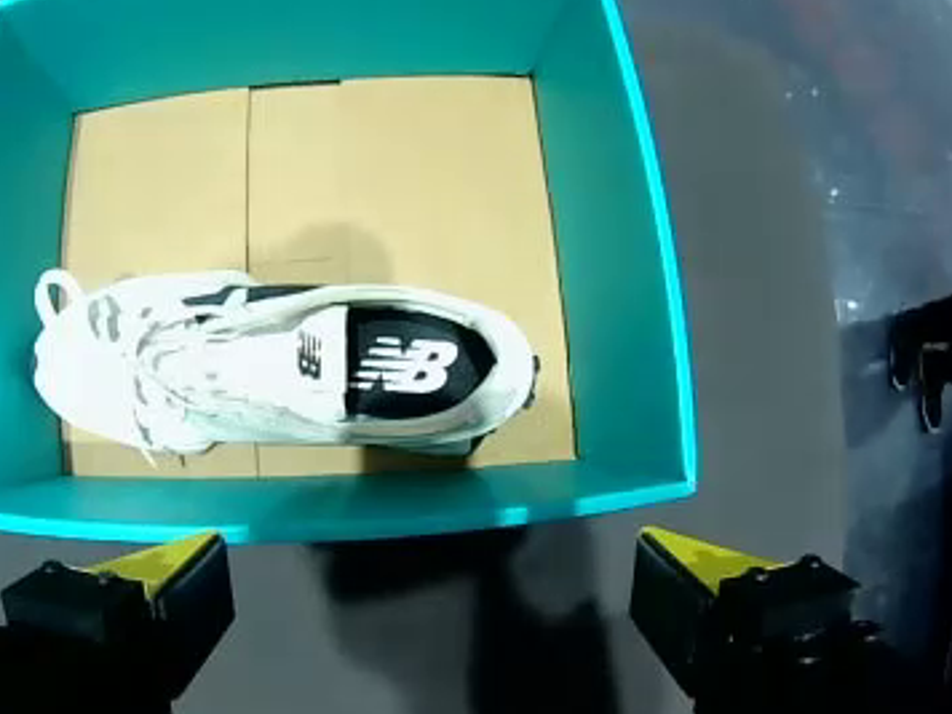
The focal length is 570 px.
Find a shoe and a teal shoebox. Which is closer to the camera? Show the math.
Shoe: at (215, 357), depth ~ 25.8 cm
Teal shoebox: at (362, 4), depth ~ 29.9 cm
Depths: 25.8 < 29.9
Closer: shoe
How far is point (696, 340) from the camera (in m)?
0.398
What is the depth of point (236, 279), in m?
0.326
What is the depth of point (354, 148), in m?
0.374
